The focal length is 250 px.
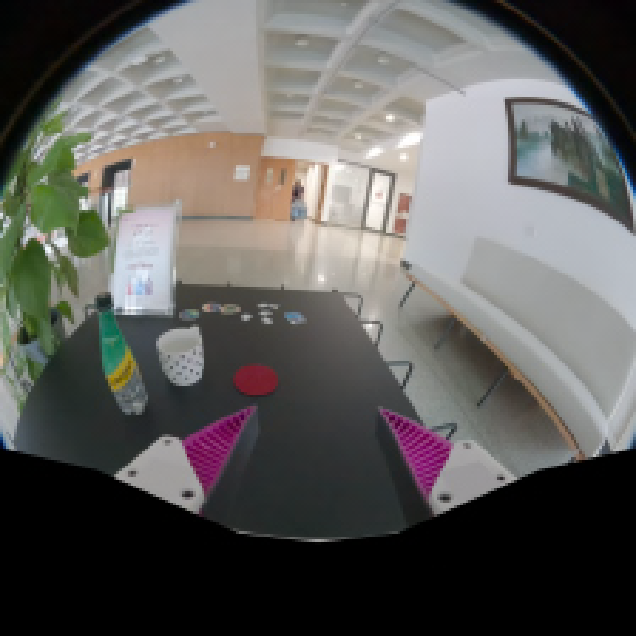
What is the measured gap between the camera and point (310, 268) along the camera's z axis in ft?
9.093

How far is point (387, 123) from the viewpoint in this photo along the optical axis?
4.114 meters

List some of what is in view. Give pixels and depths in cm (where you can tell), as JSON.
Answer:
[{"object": "white patterned cup", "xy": [183, 356], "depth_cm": 37.3}, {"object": "white bench", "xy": [526, 342], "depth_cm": 80.4}, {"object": "framed sign", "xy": [143, 256], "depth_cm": 57.4}, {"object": "dark table", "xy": [313, 427], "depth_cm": 38.5}, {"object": "green plastic bottle", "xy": [120, 367], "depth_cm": 26.7}, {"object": "leafy plant", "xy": [41, 242]}]

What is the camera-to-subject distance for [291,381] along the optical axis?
0.482m

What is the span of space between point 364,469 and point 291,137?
8.008 meters

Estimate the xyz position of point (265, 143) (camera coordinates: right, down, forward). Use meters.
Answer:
(-1.568, -5.152, 5.904)

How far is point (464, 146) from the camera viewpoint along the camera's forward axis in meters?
1.953

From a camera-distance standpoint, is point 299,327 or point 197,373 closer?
point 197,373

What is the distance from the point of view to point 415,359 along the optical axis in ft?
4.345

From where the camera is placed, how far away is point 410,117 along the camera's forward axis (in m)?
3.408

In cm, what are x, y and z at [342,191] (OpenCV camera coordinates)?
(71.1, -376.4, 676.5)

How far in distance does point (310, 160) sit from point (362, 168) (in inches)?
62.78

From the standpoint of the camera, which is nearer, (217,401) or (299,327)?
(217,401)

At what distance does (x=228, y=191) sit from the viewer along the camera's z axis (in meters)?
6.176

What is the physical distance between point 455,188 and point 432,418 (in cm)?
264.1

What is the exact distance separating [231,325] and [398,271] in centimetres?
315.3

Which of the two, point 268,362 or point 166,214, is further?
point 166,214

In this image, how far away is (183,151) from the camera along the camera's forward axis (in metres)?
5.200
